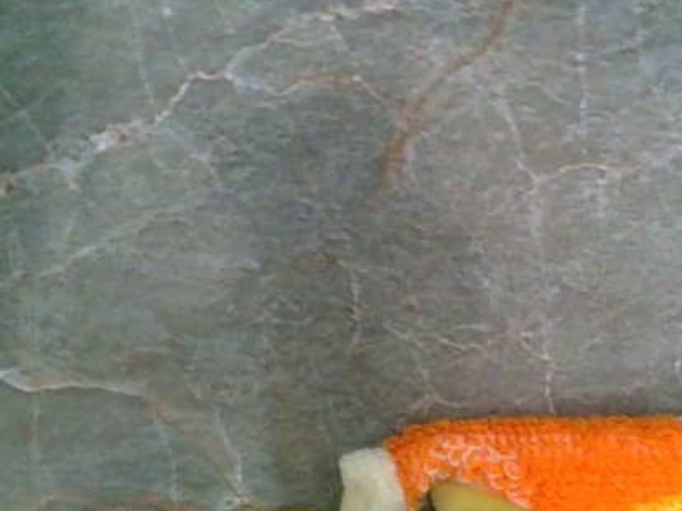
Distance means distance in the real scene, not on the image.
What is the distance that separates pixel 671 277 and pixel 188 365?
6.9 centimetres

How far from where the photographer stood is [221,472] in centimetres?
9.2

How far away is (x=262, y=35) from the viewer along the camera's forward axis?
85 mm

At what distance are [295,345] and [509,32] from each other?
5.1 centimetres

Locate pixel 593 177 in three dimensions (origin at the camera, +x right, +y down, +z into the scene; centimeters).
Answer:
(3.5, -1.1, 8.9)

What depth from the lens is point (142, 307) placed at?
0.089 metres

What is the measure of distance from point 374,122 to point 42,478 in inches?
2.67

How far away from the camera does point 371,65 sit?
8.6 cm

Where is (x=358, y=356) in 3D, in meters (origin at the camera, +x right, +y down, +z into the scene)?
(0.002, 0.014, 0.090)

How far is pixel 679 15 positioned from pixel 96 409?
9.6cm

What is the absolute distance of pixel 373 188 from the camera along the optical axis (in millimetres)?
88

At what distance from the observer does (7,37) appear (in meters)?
0.084

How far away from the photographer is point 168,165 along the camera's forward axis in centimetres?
8.6

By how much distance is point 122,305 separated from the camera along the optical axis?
3.48 inches

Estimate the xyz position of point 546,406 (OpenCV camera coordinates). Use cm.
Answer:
(3.0, 2.2, 9.2)

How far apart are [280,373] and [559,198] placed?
0.046 m

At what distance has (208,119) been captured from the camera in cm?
8.6

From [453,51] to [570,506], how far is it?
0.064 meters
